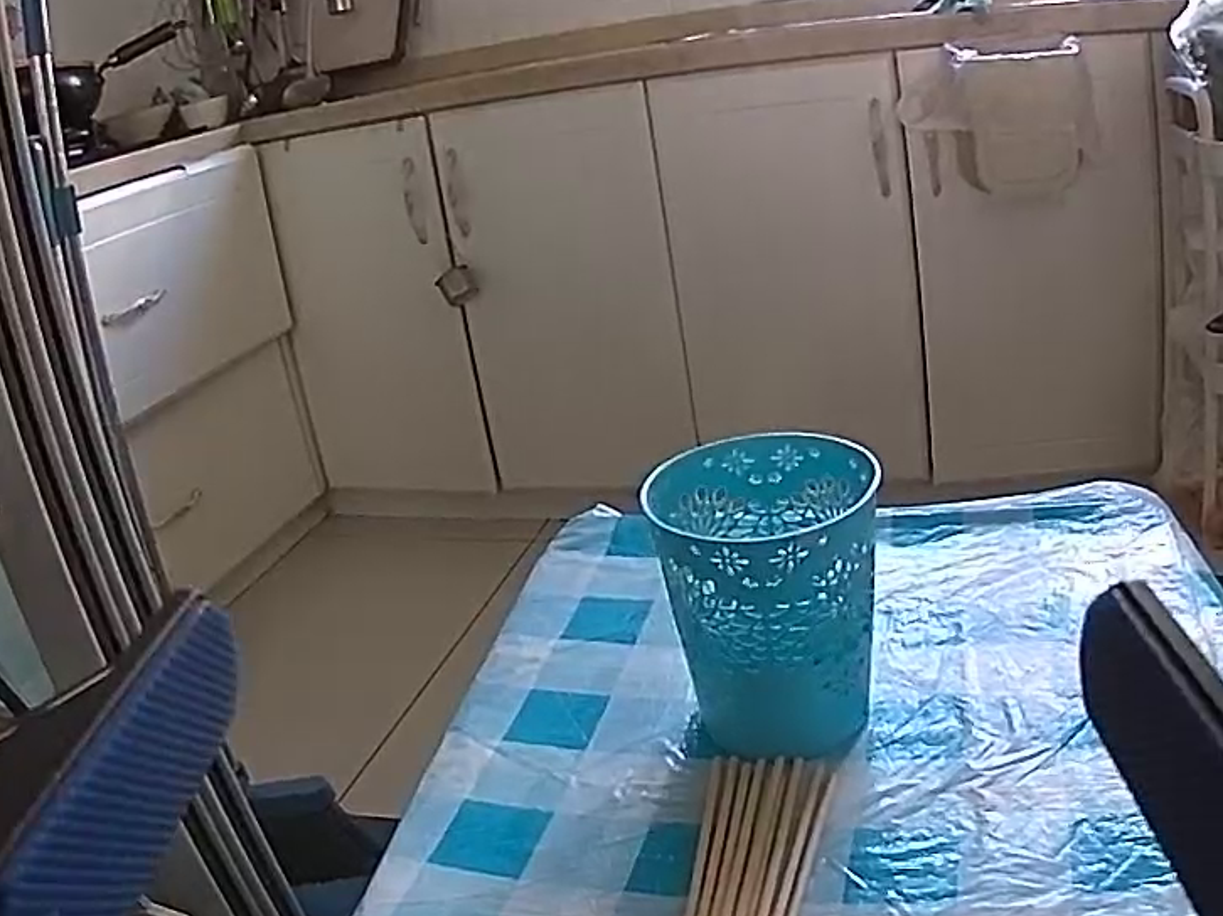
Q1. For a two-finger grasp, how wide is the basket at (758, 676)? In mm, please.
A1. about 111 mm

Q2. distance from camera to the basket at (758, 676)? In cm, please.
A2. about 53.4 cm

